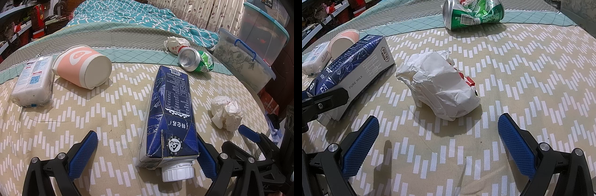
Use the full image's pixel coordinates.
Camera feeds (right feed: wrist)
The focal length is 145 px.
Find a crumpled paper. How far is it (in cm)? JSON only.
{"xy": [440, 87], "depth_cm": 10.4}
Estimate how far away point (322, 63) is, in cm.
24.6
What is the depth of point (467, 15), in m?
0.204
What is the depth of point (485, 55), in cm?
18.0
